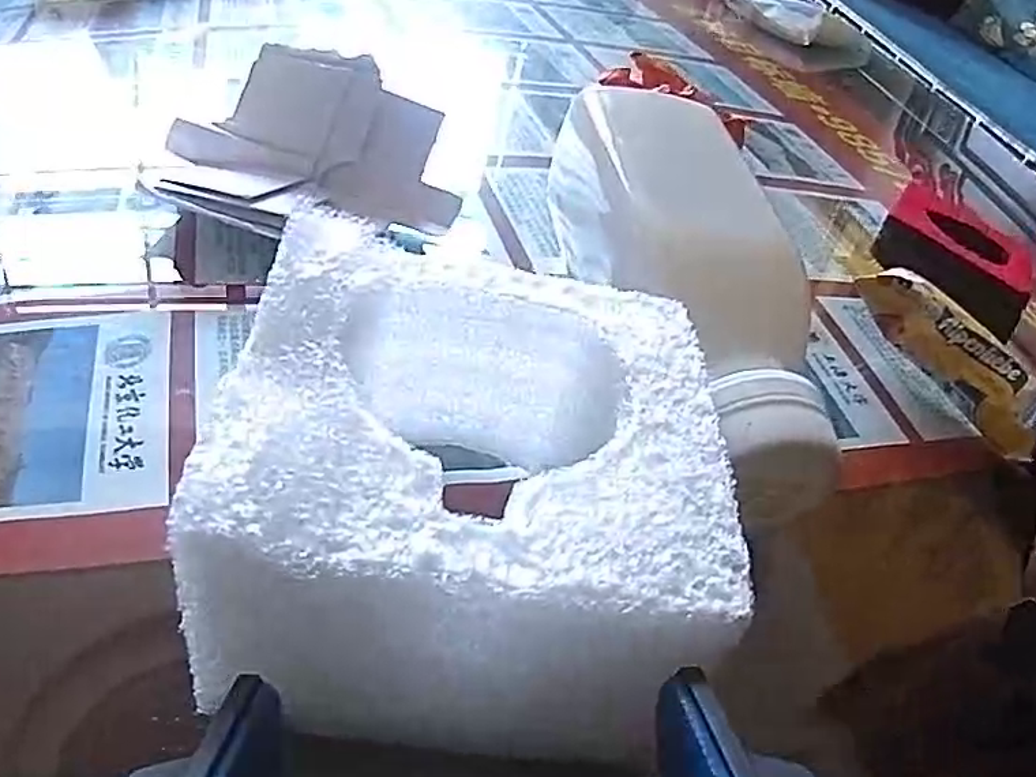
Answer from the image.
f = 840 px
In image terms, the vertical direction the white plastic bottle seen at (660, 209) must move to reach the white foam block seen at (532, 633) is down.
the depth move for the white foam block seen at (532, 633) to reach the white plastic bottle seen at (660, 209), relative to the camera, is farther
